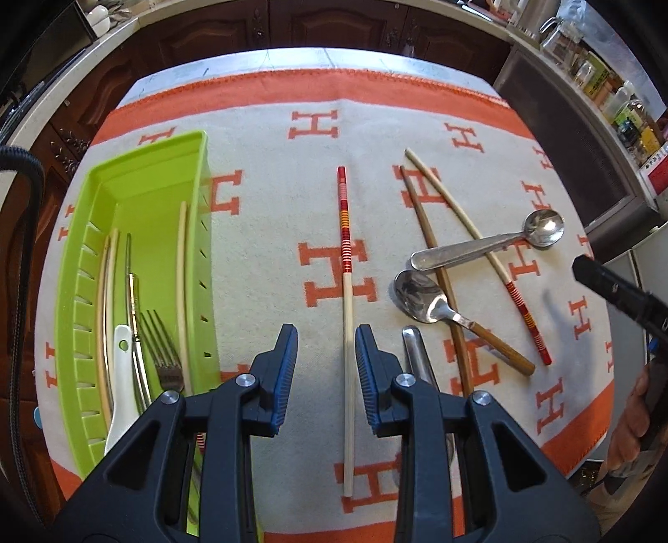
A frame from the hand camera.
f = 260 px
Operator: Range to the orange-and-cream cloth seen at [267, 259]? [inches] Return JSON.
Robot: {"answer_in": 6.7}
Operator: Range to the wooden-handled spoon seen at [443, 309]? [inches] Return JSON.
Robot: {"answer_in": 6.3}
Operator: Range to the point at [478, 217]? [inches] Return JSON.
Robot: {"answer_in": 7.9}
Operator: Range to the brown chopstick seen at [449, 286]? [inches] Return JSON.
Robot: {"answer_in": 6.7}
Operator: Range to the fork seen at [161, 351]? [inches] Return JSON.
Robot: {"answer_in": 5.4}
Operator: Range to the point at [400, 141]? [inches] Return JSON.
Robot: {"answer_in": 8.8}
